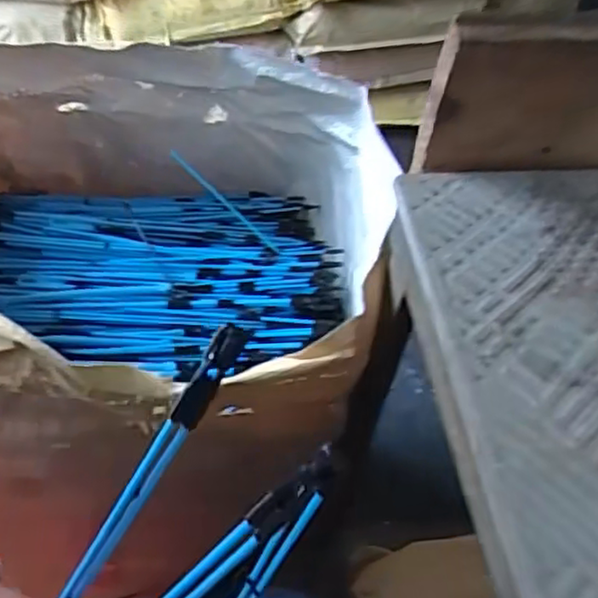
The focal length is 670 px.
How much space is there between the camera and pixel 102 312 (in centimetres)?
55.2

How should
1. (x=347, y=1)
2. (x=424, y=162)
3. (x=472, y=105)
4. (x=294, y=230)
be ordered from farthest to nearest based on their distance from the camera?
(x=347, y=1) → (x=294, y=230) → (x=424, y=162) → (x=472, y=105)

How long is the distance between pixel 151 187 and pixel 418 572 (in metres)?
0.564

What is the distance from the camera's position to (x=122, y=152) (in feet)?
2.162

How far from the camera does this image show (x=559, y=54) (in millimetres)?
352

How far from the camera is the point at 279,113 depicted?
0.611m

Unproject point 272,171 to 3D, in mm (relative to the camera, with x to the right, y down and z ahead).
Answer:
(-28, -134, 688)

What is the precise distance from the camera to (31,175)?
676 mm

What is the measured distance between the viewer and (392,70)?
1.391 meters

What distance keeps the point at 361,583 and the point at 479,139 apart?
642 millimetres

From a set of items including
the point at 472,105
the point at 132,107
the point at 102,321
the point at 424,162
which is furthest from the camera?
the point at 132,107

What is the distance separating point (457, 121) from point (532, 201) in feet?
0.220

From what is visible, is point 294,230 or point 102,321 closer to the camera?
point 102,321

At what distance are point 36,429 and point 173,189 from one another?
295 mm

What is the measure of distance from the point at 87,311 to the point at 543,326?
0.361 m

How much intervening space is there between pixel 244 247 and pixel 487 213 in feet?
0.948

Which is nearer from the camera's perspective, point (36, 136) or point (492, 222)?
point (492, 222)

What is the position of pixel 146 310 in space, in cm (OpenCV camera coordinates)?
(-12.8, 0.8, 55.8)

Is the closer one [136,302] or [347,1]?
[136,302]

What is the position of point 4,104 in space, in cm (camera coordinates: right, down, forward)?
(-25.8, -17.1, 56.2)

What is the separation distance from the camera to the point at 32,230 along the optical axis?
57.6 cm

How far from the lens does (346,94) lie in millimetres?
567

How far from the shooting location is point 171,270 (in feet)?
1.900
